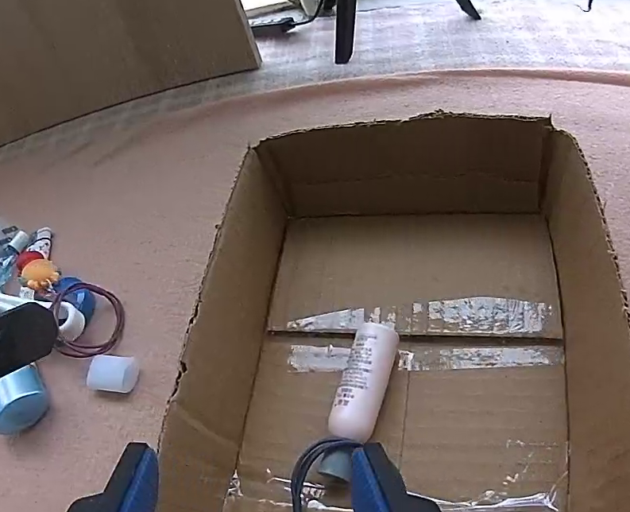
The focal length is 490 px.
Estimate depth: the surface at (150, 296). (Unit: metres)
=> 0.298
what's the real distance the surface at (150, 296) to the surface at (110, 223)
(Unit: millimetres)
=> 90
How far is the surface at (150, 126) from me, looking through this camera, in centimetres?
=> 41.8
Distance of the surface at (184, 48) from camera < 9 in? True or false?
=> false
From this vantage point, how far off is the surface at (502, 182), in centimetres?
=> 25.1
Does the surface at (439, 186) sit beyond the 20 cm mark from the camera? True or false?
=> true
